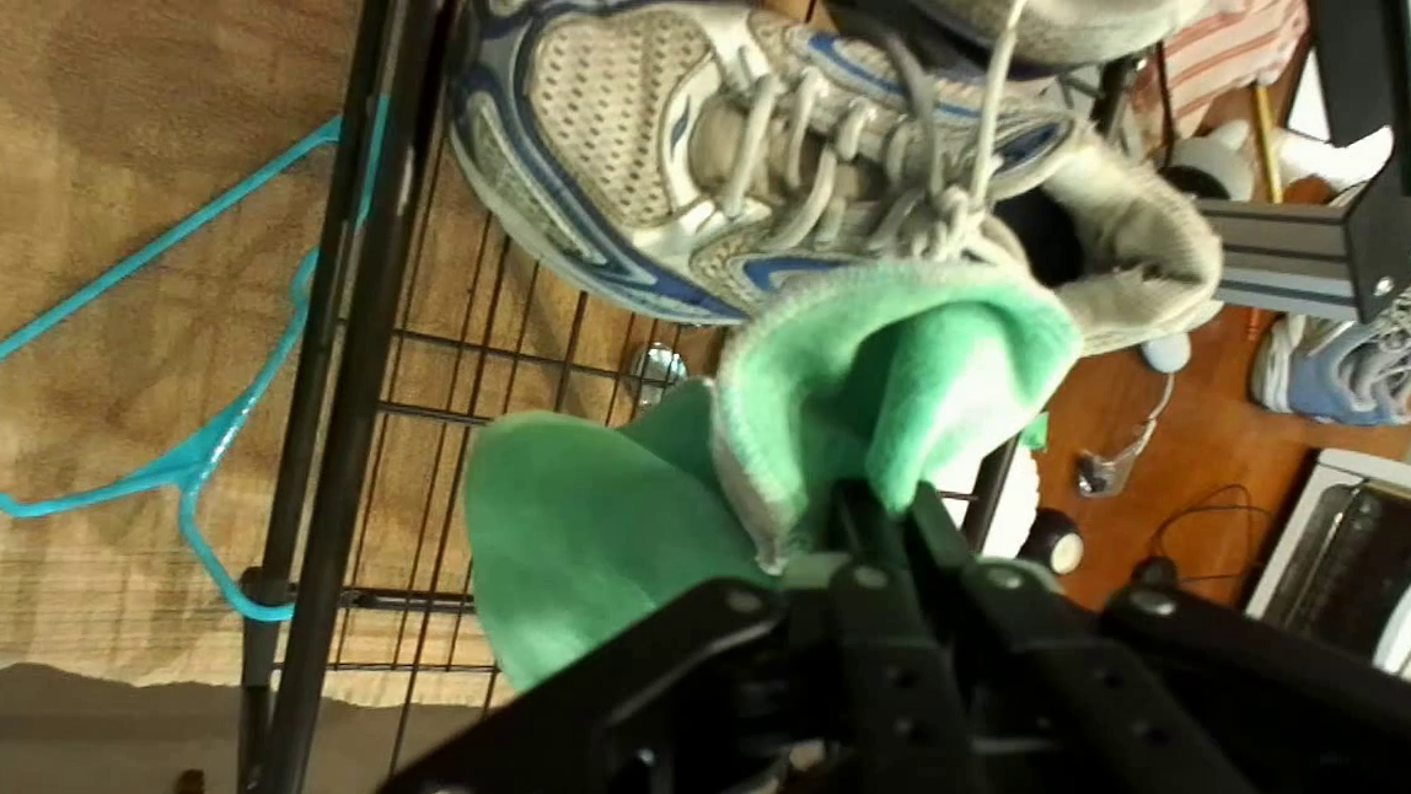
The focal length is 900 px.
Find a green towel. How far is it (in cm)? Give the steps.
Position in the image: (892, 370)
Endpoints: (475, 576), (1063, 308)
Apparent size = sqrt((1063 - 475)^2 + (576 - 308)^2) = 646 px
Physical size ≈ 12.6 cm
Distance = focal length * physical size / apparent size = 900 * 12.6 / 646 = 17.6 cm
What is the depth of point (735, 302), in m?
0.30
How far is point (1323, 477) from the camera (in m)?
1.09
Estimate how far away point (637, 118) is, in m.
0.26
